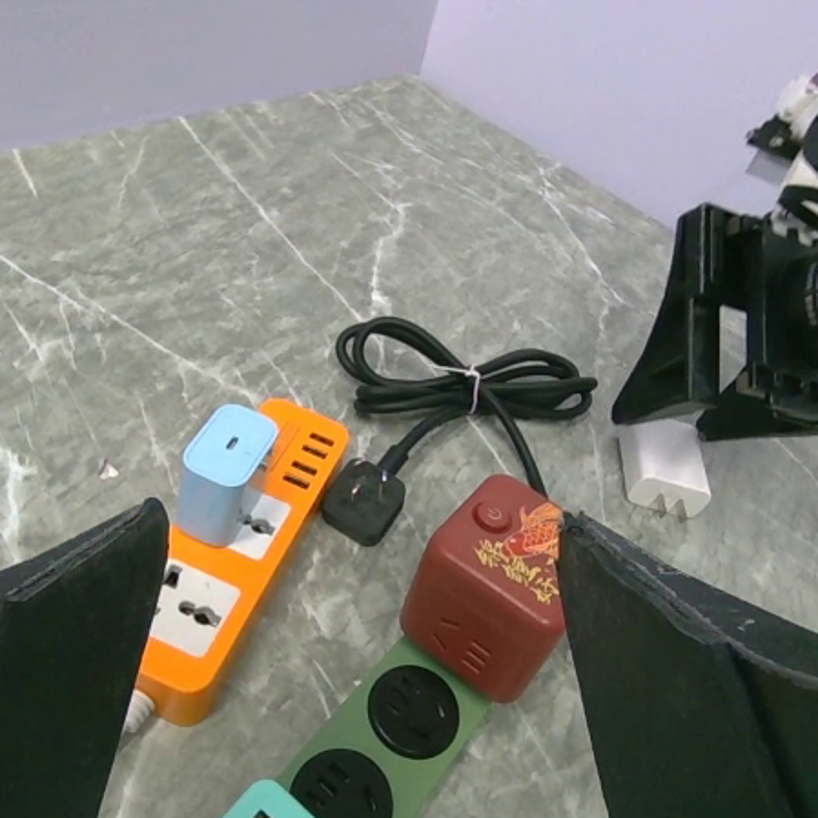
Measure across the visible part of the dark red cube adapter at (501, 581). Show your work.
True size ~ 7.5 cm
Edges: (442, 662), (556, 506)
Size in the image = sqrt((556 - 442)**2 + (662 - 506)**2) = 193 px
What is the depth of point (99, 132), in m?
0.563
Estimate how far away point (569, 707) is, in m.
0.327
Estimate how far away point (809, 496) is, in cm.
47.7
